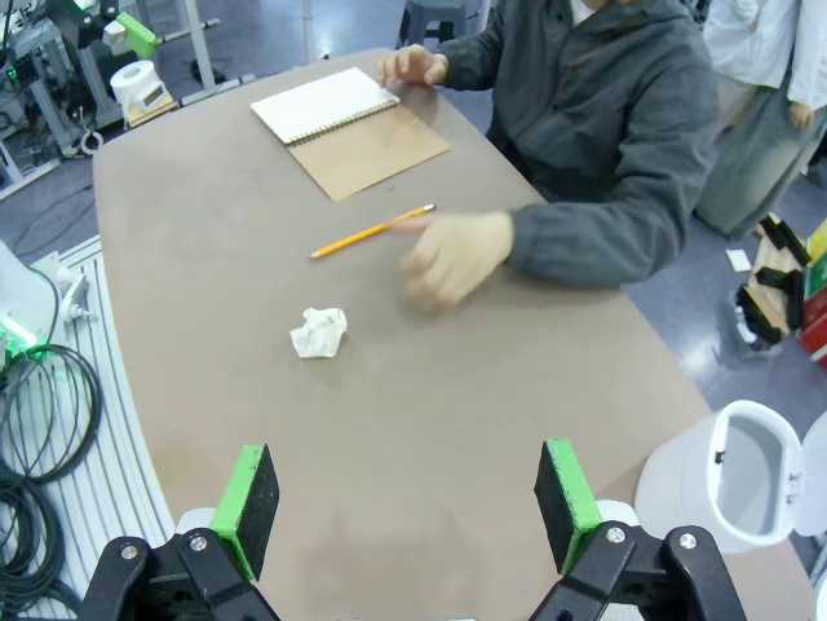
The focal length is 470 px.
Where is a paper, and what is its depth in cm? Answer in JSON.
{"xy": [317, 339], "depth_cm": 50.4}
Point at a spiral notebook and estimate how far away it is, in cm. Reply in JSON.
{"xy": [349, 130], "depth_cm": 68.4}
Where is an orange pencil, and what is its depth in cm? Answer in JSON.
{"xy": [371, 232], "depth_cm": 58.3}
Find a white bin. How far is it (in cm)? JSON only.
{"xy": [739, 478], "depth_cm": 40.0}
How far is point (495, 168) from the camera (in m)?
0.66
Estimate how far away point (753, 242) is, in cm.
192.2
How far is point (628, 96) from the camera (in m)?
0.54
